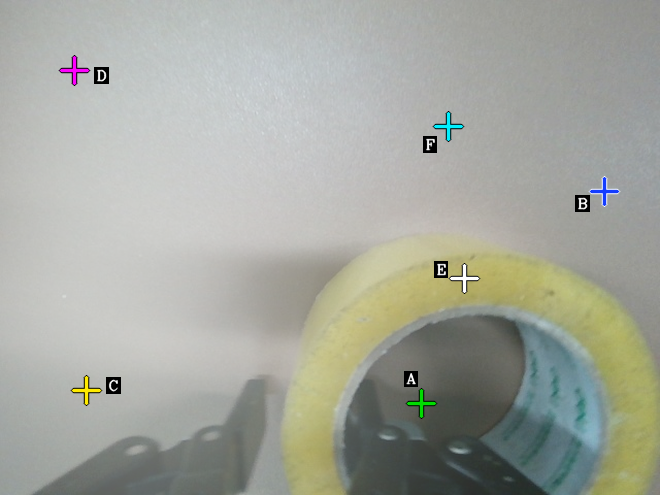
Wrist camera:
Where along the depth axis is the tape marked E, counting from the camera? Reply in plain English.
Around 103 millimeters.
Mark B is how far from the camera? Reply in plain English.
Looks like 146 millimeters.
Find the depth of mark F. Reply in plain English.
I'd say 142 millimeters.
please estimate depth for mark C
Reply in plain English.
Approximately 157 millimeters.
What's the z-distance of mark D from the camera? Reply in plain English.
It's about 139 millimeters away.
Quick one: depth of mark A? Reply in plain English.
158 millimeters, roughly.
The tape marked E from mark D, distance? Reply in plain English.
Roughly 147 millimeters in a straight line.
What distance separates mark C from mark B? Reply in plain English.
Somewhere around 212 millimeters.
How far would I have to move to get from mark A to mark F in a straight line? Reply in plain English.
Just about 106 millimeters.
